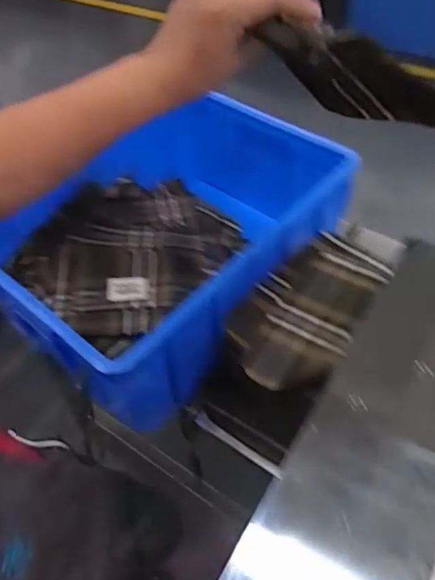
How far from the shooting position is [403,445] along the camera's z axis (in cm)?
33.4

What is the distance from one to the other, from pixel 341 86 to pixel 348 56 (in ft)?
0.269

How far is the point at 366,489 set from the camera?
1.051 ft

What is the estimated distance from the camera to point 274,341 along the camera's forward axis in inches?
26.43

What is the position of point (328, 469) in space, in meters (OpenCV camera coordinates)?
(0.068, 0.112, 0.329)

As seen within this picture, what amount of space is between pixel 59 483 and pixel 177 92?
38.0 cm

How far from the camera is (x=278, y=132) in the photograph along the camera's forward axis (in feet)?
3.003

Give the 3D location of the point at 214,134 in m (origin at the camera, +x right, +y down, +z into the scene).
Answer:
(-0.007, -0.279, 0.975)

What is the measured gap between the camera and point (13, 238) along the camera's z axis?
82.0 centimetres

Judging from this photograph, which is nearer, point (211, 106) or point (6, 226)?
point (6, 226)

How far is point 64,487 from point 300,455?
0.914 feet

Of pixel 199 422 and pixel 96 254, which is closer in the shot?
pixel 199 422

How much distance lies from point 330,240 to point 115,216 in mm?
374

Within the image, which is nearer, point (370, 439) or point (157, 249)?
point (370, 439)

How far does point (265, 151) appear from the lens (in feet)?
3.159

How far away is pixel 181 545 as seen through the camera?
0.491 m

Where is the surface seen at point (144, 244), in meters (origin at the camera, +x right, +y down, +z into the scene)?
(-0.126, -0.077, 0.922)

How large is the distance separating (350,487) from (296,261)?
460mm

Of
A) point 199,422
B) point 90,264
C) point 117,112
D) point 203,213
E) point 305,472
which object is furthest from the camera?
point 203,213

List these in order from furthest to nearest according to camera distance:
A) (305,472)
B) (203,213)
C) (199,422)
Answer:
(203,213) → (199,422) → (305,472)

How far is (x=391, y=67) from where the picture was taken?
41.0cm

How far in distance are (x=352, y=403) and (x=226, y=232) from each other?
2.220ft

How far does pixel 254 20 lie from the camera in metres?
0.396
